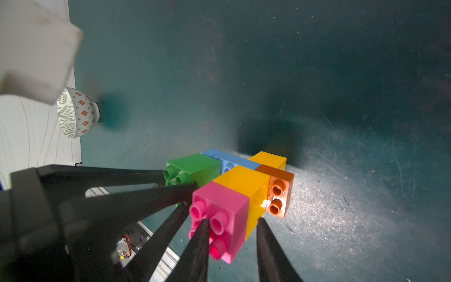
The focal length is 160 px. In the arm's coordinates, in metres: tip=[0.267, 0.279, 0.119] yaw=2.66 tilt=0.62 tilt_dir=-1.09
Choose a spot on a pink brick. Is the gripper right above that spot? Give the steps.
Pink brick: at (219, 197)
Going straight down, the gripper lands at: (229, 228)
Error right in the image ≈ -0.007 m
Error up in the image ≈ 0.017 m
Image right, in the arm's axes = (cos(yaw), sin(yaw)) = (cos(2.66), sin(2.66)) = (-0.886, 0.463)
Image up, in the arm's axes = (-sin(yaw), cos(yaw)) = (-0.463, -0.886)
Move = error right × image right + error up × image up = -0.007 × (-0.886, 0.463) + 0.017 × (-0.463, -0.886) = (-0.002, -0.018) m
Goal = tip + move = (0.267, 0.279) + (-0.002, -0.018) = (0.265, 0.261) m
Distance to move = √((-0.002)² + (-0.018)²) = 0.018 m
Lined up (within 0.02 m)? 0.018 < 0.02, so yes
